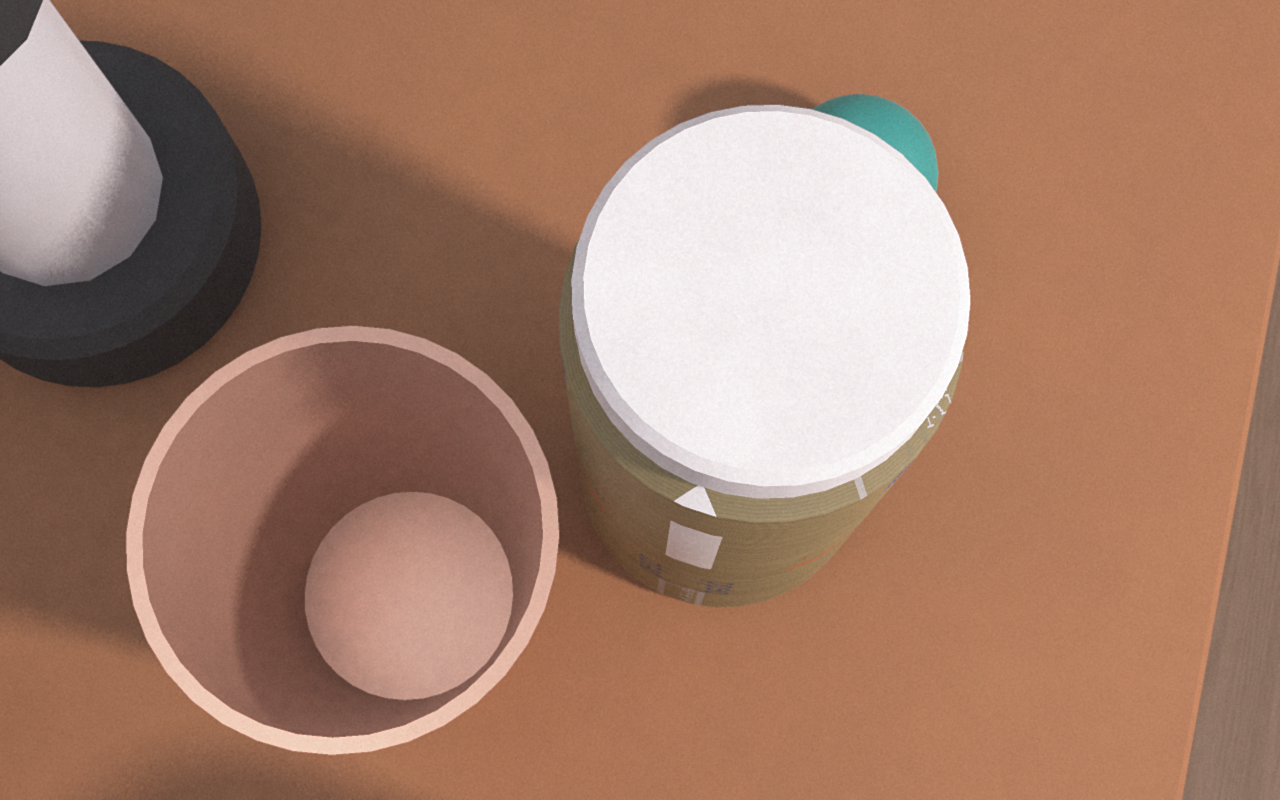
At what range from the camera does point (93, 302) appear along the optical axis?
0.387 m

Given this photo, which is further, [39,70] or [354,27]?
[354,27]

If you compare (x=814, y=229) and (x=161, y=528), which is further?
(x=161, y=528)

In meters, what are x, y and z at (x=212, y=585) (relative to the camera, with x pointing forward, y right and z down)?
(0.342, -0.089, 0.038)

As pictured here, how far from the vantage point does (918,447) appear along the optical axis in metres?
0.278

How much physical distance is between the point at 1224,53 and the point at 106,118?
287 mm

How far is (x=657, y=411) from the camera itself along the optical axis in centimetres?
26.0

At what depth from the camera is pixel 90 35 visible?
0.441 metres

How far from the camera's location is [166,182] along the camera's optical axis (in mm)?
394

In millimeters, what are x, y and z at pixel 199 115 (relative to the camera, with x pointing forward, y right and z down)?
(398, -107, -69)

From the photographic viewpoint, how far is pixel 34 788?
1.295 ft

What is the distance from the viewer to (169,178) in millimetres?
394

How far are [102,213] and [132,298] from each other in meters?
0.028

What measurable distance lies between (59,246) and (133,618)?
0.315 feet

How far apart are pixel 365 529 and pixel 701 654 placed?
8.8 centimetres

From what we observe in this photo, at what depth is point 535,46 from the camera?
44.1 centimetres

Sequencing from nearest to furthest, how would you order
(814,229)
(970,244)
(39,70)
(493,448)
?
(814,229) < (39,70) < (493,448) < (970,244)

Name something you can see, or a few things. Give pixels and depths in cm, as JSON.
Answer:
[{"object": "jar", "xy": [756, 346], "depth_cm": 26.2}]
